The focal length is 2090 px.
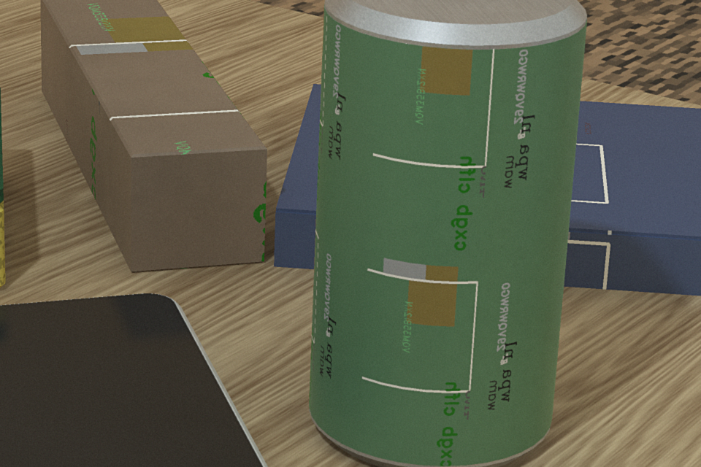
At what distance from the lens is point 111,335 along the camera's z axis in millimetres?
594

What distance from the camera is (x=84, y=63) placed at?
0.72 meters

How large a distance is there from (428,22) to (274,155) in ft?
0.88

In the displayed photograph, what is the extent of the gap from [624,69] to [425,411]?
2.39 metres

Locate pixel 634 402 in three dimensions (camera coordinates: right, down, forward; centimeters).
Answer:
(8.0, 4.8, 58.7)

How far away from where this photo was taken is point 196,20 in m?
0.92

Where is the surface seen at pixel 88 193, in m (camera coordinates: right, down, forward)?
(-0.090, -0.014, 0.718)

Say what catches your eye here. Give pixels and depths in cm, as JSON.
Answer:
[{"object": "can", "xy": [442, 225], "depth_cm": 51.2}]

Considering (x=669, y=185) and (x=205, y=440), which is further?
(x=669, y=185)

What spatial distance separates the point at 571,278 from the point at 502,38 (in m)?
0.18

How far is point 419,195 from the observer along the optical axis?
1.672 feet

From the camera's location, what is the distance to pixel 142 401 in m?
0.56

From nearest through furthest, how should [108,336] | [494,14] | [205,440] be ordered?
1. [494,14]
2. [205,440]
3. [108,336]

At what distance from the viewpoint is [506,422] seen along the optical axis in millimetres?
538

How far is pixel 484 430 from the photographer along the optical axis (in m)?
0.54

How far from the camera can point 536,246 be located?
1.717ft

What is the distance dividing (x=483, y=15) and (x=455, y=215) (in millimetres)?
49

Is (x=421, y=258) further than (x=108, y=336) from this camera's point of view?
No
